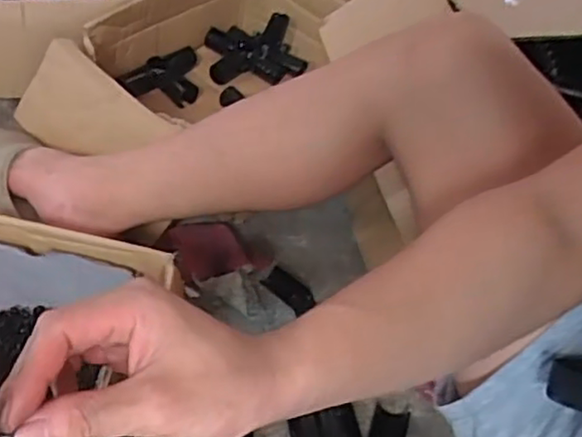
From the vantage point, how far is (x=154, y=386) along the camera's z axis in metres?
0.289

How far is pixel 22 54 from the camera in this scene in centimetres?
84.3

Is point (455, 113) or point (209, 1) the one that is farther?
point (209, 1)

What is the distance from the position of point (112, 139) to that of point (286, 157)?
238 mm

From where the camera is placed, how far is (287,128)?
60.5 centimetres

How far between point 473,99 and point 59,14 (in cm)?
55.5

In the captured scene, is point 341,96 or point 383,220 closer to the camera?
point 341,96

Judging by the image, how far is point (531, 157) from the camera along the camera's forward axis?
21.69 inches

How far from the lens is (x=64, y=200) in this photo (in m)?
0.645

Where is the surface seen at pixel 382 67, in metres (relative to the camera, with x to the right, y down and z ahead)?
(0.073, -0.125, 0.561)

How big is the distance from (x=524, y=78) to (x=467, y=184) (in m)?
0.095

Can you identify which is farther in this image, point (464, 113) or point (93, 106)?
point (93, 106)

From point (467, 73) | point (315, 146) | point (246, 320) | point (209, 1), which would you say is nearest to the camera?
point (467, 73)

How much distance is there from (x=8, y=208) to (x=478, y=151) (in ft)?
1.580

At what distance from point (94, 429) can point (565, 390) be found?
1.135 feet

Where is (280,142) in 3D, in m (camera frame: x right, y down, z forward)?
(-0.011, -0.070, 0.612)

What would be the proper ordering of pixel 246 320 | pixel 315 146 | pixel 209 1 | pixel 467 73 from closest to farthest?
pixel 467 73 < pixel 315 146 < pixel 246 320 < pixel 209 1

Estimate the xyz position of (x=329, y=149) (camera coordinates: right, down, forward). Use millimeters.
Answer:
(33, -63, 609)

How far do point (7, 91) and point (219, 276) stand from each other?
0.424 meters

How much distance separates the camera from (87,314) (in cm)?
28.6

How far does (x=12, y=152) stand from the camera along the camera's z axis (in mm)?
679

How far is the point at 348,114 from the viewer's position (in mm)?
587

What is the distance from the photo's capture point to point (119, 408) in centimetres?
28.2
